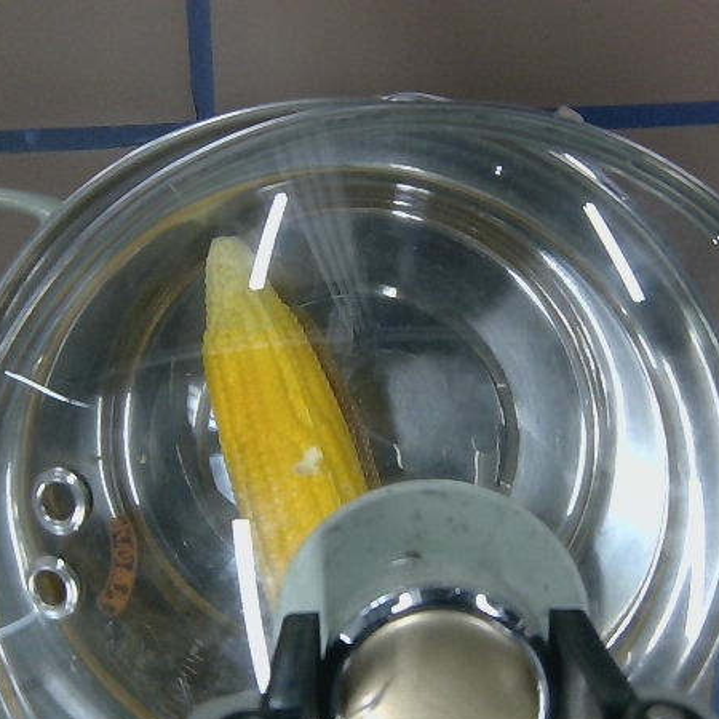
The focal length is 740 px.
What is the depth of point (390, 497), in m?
0.163
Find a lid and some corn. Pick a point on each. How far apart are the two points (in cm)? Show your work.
Lid: at (540, 288), depth ≈ 24.7 cm
Corn: at (296, 470), depth ≈ 25.8 cm
Gap across the image ≈ 10.4 cm
Depth gap = 25.8 − 24.7 = 1.1 cm
Total distance = √(gap across the image² + depth gap²) = √(10.4² + 1.1²) = 10.5 cm
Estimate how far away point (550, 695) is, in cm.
14.2
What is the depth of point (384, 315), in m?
0.267
